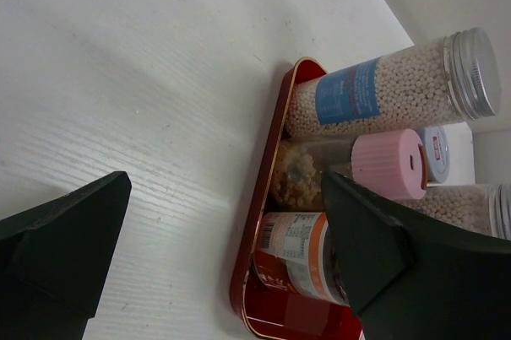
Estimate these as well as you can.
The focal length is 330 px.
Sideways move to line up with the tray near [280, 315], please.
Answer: Right by 42mm
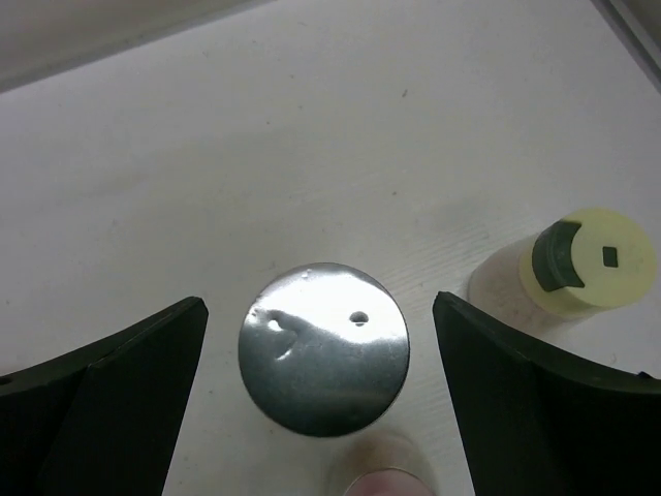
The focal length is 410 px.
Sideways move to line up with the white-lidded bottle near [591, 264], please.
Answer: Right by 119mm
